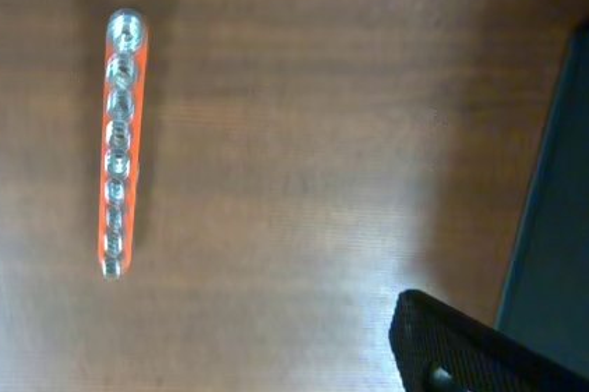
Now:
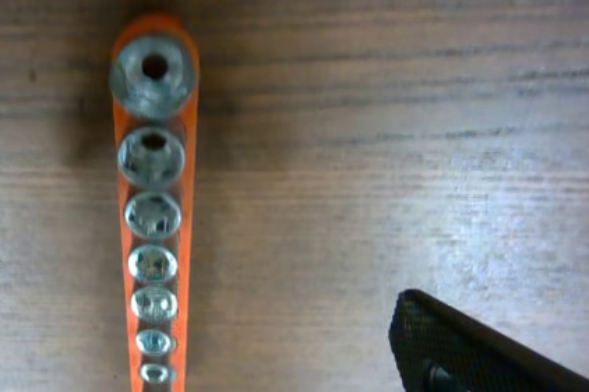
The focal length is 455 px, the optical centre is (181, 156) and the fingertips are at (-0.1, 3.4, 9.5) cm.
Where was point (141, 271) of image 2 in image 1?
[113, 139]
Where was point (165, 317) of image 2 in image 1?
[123, 175]
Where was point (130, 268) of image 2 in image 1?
[106, 138]
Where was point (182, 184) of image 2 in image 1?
[136, 92]
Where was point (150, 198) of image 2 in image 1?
[119, 97]
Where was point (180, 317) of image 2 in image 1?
[132, 182]
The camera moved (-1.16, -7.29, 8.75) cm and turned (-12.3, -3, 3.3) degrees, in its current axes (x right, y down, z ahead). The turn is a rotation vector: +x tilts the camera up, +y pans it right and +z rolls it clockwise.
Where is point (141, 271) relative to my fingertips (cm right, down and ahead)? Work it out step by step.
Same point in image 1: (113, 139)
Lens distortion: small
Without the rotation = (113, 139) rotated by (12.3, 3, -3.3) degrees = (132, 43)
Parallax in y = 43 - 271 = -228 px
Pixels from centre = 43 - 156 = -113 px
Depth = (focal length * move down - pixels from centre * move ahead) / parallax = (455 * (-7.29) - (-113) * 8.75) / (-228) = (-3316.95 - (-988.75)) / (-228) = -2328.2 / (-228) = 10.2 cm
Right of the camera = (x - centre x) * depth / focal length = (141 - 181) * 10.2 / 455 = -0.9 cm
Down from the camera = (y - centre y) * depth / focal length = (271 - 156) * 10.2 / 455 = 2.6 cm
From the fingertips = (right, down, depth) - fingertips = (-0.9, 2.6, 10.2) - (-0.1, 3.4, 9.5) = (-0.8, -0.8, 0.7) cm
Is that point where the fingertips would close? maybe
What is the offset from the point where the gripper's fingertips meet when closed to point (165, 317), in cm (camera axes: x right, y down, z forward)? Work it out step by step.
Same point in image 1: (123, 175)
Lens distortion: small
Without the rotation = (123, 175) rotated by (12.3, 3, -3.3) degrees = (145, 79)
Parallax in y = 79 - 317 = -238 px
Pixels from centre = 79 - 156 = -77 px
Depth = (focal length * move down - pixels from centre * move ahead) / parallax = (455 * (-7.29) - (-77) * 8.75) / (-238) = (-3316.95 - (-673.75)) / (-238) = -2643.2 / (-238) = 11.1 cm
Right of the camera = (x - centre x) * depth / focal length = (165 - 181) * 11.1 / 455 = -0.4 cm
Down from the camera = (y - centre y) * depth / focal length = (317 - 156) * 11.1 / 455 = 3.9 cm
From the fingertips = (right, down, depth) - fingertips = (-0.4, 3.9, 11.1) - (-0.1, 3.4, 9.5) = (-0.3, 0.5, 1.6) cm
Is that point where the fingertips would close? maybe
